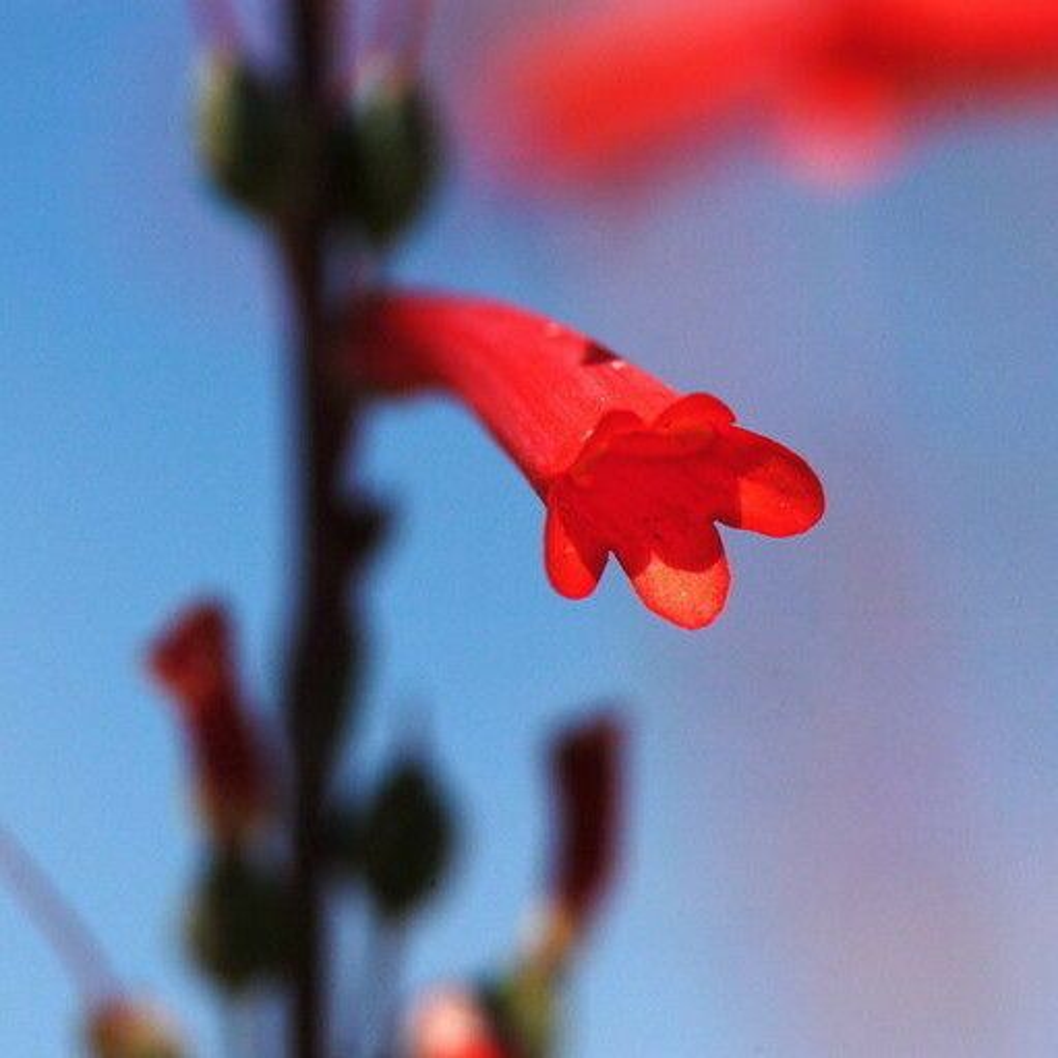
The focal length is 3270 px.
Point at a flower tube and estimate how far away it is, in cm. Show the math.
Location: (595, 448)
Opposite edges: (367, 303), (789, 535)
Span in pixels = sqrt((789 - 367)^2 + (535 - 303)^2) = 482 px
Physical span ≈ 2.2 cm
Depth = focal length * physical span / span in pixels = 3270 * 2.2 / 482 = 14.9 cm
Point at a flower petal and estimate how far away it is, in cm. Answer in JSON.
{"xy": [682, 582], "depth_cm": 14.9}
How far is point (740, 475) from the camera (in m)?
0.150
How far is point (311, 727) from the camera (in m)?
0.174
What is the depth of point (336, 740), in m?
0.175
